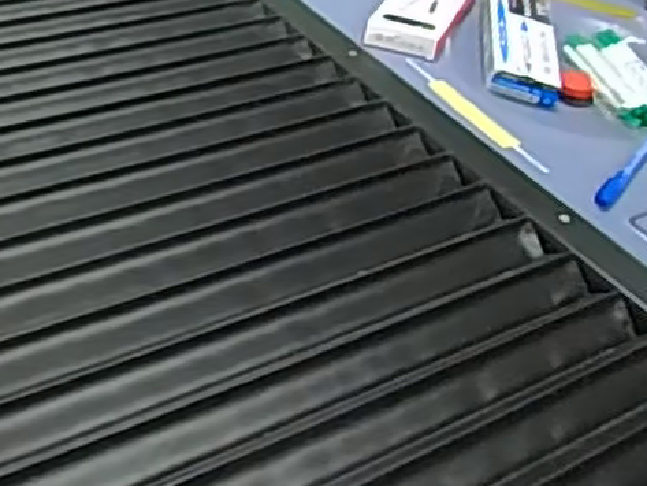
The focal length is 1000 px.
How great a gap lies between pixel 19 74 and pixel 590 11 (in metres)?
0.597

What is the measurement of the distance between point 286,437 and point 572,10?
66.0 centimetres

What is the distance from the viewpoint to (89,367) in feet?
1.992

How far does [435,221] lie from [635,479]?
0.240 m

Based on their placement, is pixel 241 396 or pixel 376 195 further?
pixel 376 195

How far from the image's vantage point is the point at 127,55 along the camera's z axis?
0.915 meters

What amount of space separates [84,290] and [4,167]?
0.164 meters

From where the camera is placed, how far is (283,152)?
80.0 centimetres

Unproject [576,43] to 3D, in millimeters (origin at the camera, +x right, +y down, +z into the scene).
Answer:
(263, -207, 1021)

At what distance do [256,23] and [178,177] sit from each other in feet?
0.874

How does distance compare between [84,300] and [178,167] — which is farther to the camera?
[178,167]

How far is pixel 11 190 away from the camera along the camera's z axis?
73.5 cm

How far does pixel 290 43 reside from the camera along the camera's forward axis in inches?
37.23

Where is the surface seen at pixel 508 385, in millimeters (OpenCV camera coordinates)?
(117, 89, 649)

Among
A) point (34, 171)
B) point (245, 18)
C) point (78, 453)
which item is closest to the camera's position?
point (78, 453)

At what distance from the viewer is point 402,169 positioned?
0.805 meters

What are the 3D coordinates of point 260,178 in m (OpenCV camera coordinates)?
(-0.049, -0.050, 0.771)

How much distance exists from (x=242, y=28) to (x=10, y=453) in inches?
20.51

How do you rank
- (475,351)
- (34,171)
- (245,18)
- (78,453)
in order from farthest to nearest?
(245,18) > (34,171) > (475,351) > (78,453)

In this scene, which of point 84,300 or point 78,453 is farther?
point 84,300

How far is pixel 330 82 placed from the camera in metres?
0.891

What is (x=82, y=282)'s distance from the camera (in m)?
0.659

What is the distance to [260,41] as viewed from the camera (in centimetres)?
93.4
